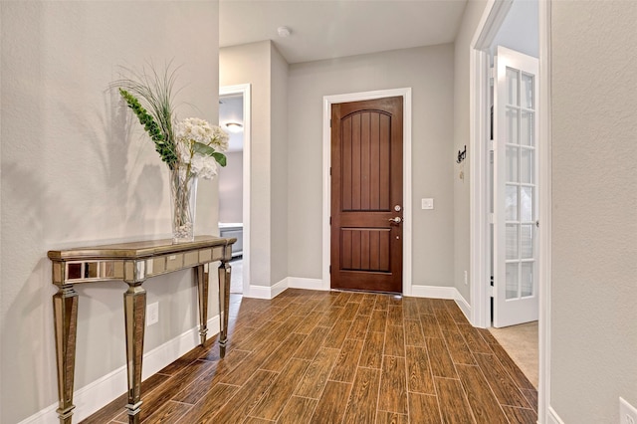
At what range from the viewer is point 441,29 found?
3246 millimetres

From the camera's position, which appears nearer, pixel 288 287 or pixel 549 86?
pixel 549 86

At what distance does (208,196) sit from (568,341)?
220cm

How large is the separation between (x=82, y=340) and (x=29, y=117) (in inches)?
38.9

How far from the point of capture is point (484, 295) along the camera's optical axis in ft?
8.41

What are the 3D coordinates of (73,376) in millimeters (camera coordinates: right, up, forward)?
(-1047, -703, 1343)

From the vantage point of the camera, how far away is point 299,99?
3.98 m

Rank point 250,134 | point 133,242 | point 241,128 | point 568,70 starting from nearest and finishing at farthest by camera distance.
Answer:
point 568,70 → point 133,242 → point 250,134 → point 241,128

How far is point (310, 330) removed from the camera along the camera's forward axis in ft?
8.31

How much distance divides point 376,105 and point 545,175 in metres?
2.65

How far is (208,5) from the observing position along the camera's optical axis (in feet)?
7.72

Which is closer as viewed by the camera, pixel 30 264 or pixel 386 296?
pixel 30 264

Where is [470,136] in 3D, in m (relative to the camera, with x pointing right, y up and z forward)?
(1.28, 0.64, 2.66)

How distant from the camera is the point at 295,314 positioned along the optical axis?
2.95 metres

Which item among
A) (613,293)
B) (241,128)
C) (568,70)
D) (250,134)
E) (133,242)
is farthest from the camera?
(241,128)

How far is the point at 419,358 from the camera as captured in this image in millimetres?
2037

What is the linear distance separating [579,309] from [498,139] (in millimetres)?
1817

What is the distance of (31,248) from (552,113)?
2.16 meters

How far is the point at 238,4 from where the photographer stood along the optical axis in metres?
2.89

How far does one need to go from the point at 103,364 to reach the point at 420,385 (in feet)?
5.39

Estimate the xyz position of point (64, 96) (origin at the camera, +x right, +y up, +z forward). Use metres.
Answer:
(-1.11, 0.51, 1.38)

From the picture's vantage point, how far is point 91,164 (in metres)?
1.51

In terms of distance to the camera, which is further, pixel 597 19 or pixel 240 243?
pixel 240 243
